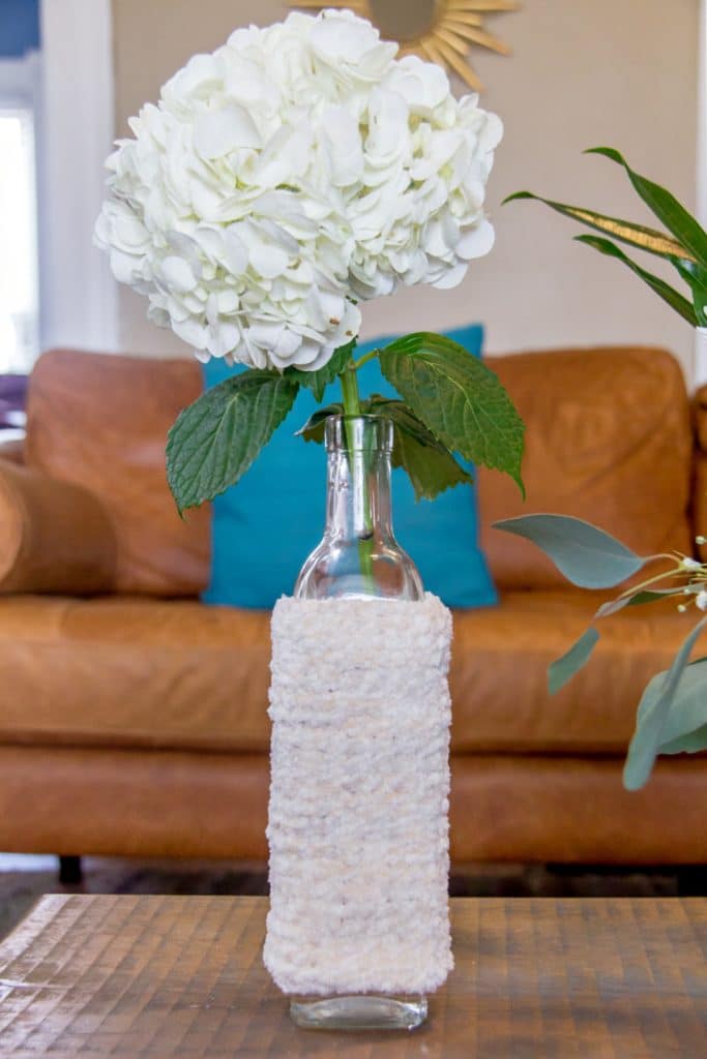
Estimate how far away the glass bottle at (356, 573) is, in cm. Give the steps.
Edge pixels: (360, 413), (356, 1028)
Real span: about 27.0 cm
Span in the image = sqrt((360 - 356)^2 + (1028 - 413)^2) = 615 px
Focal length: about 2400 px
Distance from the camera = focal length * real span / span in the image = 2400 * 27.0 / 615 = 105.4 cm
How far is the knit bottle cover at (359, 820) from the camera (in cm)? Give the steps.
Edge pixels: (359, 599), (357, 994)
Real span: about 17.1 cm
Span in the image = sqrt((359 - 357)^2 + (994 - 599)^2) = 395 px
Distance from the camera = focal length * real span / span in the image = 2400 * 17.1 / 395 = 103.9 cm
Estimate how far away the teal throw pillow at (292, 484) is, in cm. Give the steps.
Edge pixels: (203, 592), (496, 592)
Real span: about 29.4 cm
Span in the image = 496 - 203 = 293 px
Distance from the camera = focal length * real span / span in the image = 2400 * 29.4 / 293 = 240.8 cm
